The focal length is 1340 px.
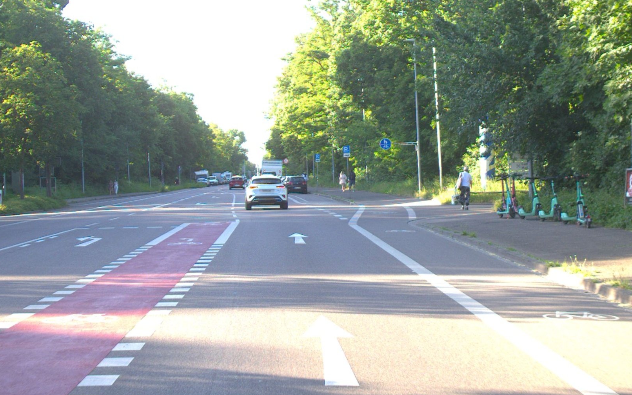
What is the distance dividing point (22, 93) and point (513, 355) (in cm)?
6222

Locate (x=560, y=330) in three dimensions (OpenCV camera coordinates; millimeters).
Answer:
(2424, 1315, 13366)

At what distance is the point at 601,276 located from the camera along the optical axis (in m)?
18.6

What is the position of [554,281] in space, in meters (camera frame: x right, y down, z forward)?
(3.42, 1.19, 19.36)

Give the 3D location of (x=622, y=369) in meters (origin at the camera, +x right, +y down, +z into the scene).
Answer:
(2.47, 1.38, 10.89)

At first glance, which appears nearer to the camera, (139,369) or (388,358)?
(139,369)

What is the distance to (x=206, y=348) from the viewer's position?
38.4ft

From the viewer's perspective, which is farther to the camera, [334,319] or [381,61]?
[381,61]

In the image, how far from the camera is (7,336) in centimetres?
1294

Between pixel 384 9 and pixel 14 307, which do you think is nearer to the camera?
pixel 14 307

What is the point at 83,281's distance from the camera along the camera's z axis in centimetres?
1955

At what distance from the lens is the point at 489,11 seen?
40.5 m

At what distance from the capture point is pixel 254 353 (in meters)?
11.4

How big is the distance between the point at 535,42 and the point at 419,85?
3689cm

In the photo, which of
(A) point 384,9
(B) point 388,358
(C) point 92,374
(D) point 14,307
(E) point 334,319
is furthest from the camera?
(A) point 384,9

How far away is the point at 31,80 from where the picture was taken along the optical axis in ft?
235

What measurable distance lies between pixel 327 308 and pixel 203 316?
157 cm

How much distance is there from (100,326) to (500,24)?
28336 millimetres

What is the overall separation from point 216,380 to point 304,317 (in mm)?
4495

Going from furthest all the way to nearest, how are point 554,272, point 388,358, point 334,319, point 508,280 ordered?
point 554,272 > point 508,280 > point 334,319 > point 388,358

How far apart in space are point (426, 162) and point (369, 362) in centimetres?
6913

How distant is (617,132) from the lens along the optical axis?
1371 inches

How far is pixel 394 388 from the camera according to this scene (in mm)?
9637
